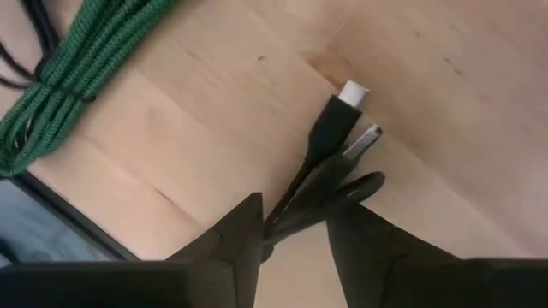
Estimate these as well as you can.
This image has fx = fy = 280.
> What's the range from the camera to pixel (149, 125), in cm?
about 11.9 cm
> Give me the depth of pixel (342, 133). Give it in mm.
about 92 mm
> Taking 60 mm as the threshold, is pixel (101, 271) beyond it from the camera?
nope
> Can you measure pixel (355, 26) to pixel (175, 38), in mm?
about 63 mm
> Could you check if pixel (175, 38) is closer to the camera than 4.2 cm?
nope
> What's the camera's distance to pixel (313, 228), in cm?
about 11.6 cm
